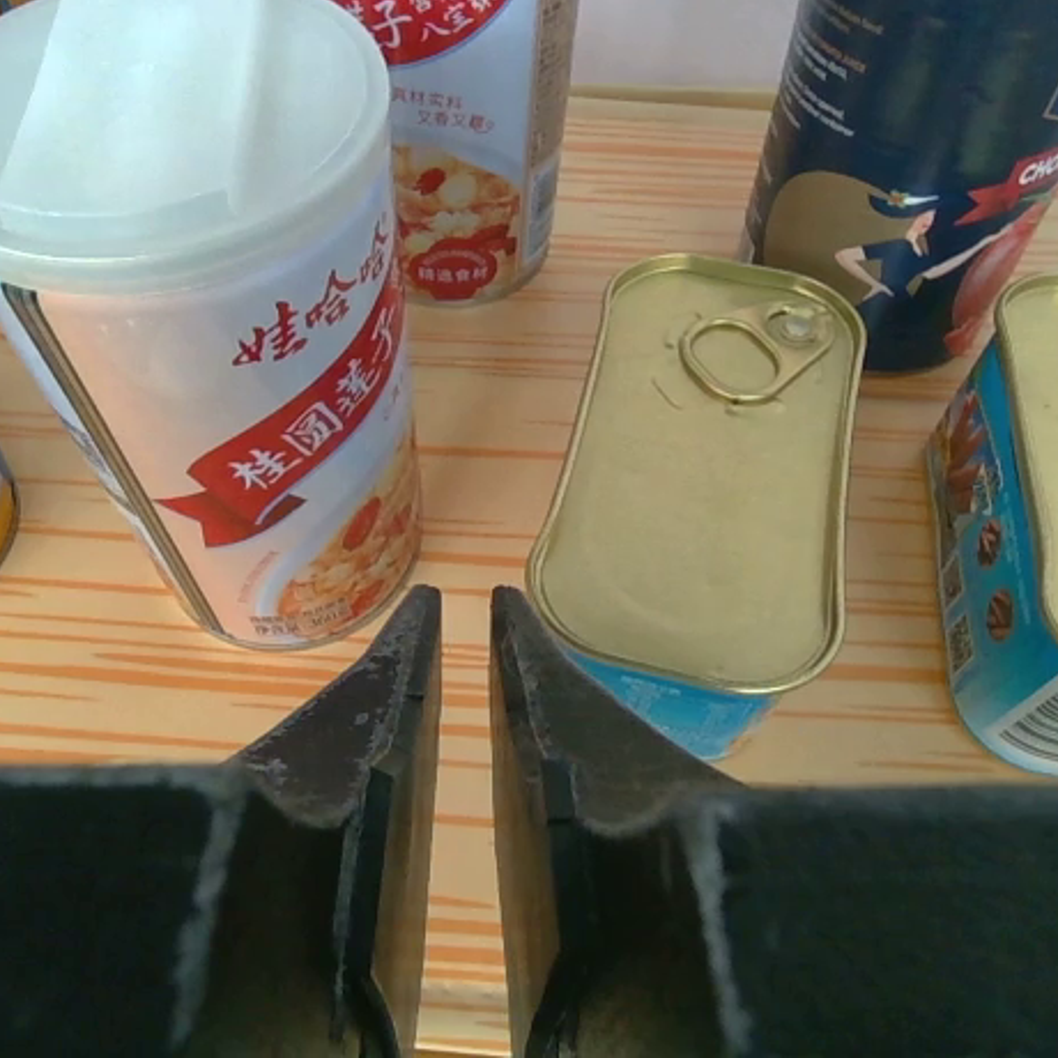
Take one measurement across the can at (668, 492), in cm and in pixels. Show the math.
Actual size ≈ 5.3 cm
Opposite edges: (567, 463), (843, 543)
Apparent size = √((843 - 567)² + (543 - 463)²) = 287 px
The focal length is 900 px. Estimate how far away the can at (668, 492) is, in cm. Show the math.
Distance = focal length × actual size / apparent size = 900 × 5.3 / 287 = 16.6 cm
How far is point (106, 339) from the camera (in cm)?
11.7
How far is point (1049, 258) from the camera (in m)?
0.279
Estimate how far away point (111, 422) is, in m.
0.134
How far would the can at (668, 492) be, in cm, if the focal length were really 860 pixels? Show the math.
Distance = focal length × actual size / apparent size = 860 × 5.3 / 287 = 15.9 cm
